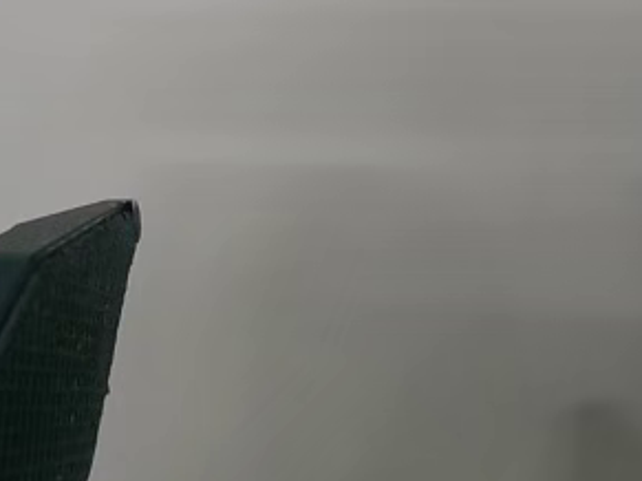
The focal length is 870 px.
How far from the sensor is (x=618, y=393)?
0.114 meters

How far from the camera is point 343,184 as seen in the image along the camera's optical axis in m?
0.144

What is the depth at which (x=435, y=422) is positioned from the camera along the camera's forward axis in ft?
0.379

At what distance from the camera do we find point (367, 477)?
0.111 metres

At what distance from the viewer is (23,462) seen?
72 mm

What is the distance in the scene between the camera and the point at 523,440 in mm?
113

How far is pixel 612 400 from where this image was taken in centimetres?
11.4

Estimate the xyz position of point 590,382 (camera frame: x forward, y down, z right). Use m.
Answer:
(0.116, 0.019, 0.036)

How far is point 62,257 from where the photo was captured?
0.262 feet

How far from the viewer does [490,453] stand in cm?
11.2
